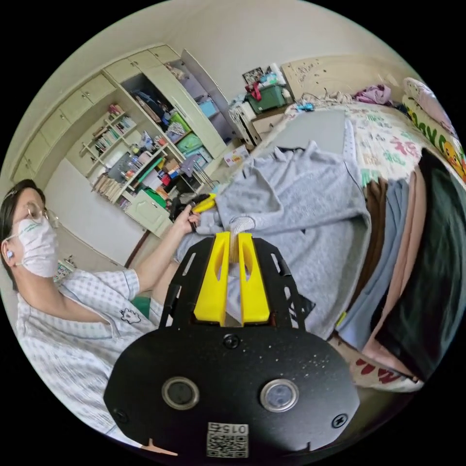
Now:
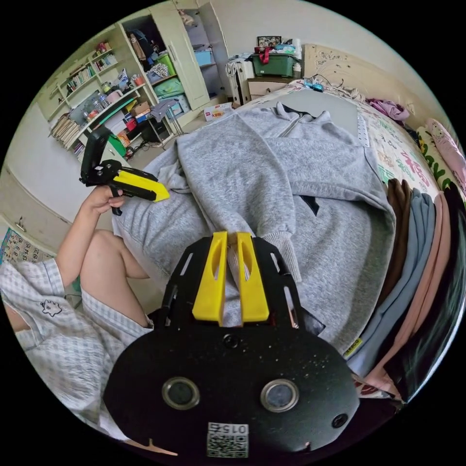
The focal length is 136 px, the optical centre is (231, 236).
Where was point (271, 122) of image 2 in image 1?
[272, 168]
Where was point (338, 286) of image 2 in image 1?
[324, 276]
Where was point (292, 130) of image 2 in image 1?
[288, 171]
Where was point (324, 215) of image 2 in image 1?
[311, 232]
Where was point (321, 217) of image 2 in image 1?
[308, 234]
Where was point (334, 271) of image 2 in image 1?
[319, 267]
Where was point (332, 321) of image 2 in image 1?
[322, 301]
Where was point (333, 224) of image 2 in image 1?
[317, 235]
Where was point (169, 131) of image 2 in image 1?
[199, 182]
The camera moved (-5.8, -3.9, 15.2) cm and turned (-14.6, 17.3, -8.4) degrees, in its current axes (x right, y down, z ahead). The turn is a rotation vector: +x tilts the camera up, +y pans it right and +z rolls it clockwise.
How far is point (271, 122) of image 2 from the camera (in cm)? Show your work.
Same point in image 1: (272, 168)
Lens distortion: too large to triangulate
Depth by eye ≈ 37.0 cm
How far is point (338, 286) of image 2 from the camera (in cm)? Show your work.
Same point in image 1: (324, 276)
Lens distortion: too large to triangulate
Depth by eye ≈ 16.6 cm
